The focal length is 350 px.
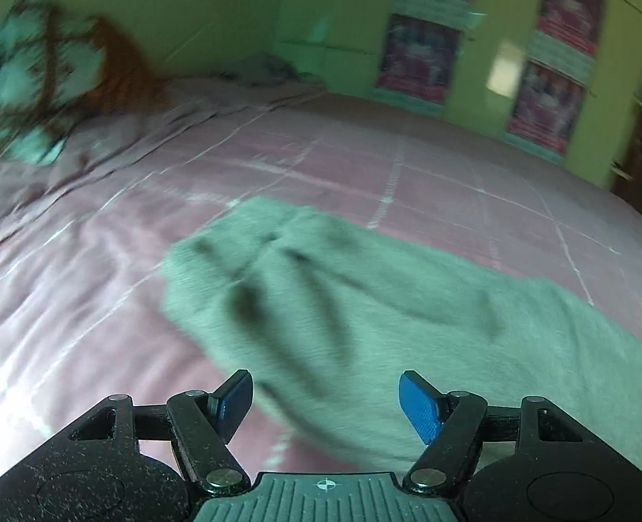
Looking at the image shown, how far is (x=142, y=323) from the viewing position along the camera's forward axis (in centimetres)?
20.9

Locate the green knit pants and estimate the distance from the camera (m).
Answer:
(420, 326), 0.229 m

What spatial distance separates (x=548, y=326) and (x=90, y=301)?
1.222 ft

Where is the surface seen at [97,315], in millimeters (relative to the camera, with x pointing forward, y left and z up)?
(209, 161, -35)

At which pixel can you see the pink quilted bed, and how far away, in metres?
(95, 307), 0.215 metres

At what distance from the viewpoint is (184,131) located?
0.598 meters

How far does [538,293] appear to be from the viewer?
0.286 m

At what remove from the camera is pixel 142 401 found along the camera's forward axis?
6.43 inches

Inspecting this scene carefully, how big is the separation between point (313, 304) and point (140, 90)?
24.42 inches

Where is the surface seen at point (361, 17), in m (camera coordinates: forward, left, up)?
(1.616, -0.219, 1.402)

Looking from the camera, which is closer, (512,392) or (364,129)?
(512,392)

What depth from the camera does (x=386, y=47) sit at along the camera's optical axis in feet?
5.500

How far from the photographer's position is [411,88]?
1.760 metres

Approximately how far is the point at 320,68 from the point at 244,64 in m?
0.910

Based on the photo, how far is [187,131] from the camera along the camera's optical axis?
0.600 m

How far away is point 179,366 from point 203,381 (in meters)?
0.019

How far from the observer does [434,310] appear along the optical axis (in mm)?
240

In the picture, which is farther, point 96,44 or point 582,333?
point 96,44

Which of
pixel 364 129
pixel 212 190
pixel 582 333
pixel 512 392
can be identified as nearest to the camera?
pixel 512 392
